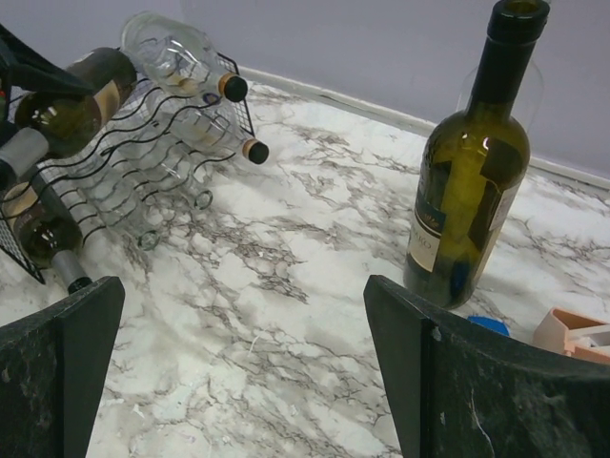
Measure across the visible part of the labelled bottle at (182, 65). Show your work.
Actual size ~ 9.1 cm
Edges: (171, 92), (197, 30)
Size in the image = sqrt((197 - 171)**2 + (92 - 30)**2) = 67 px
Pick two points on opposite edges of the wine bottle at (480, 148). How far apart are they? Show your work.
Actual size ~ 7.1 cm
Edges: (434, 129), (526, 168)
Size in the image = sqrt((526 - 434)**2 + (168 - 129)**2) = 100 px
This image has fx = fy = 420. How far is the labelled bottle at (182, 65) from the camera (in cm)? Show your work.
Distance = focal length * actual size / size in the image = 420 * 9.1 / 67 = 57.0 cm
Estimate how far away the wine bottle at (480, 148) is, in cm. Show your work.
Distance = focal length * actual size / size in the image = 420 * 7.1 / 100 = 29.8 cm
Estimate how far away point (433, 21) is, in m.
0.531
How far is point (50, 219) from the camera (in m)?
0.518
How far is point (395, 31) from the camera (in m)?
0.577
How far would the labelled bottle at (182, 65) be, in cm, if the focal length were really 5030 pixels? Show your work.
Distance = focal length * actual size / size in the image = 5030 * 9.1 / 67 = 683.2 cm
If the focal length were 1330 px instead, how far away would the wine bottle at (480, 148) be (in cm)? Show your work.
Distance = focal length * actual size / size in the image = 1330 * 7.1 / 100 = 94.4 cm
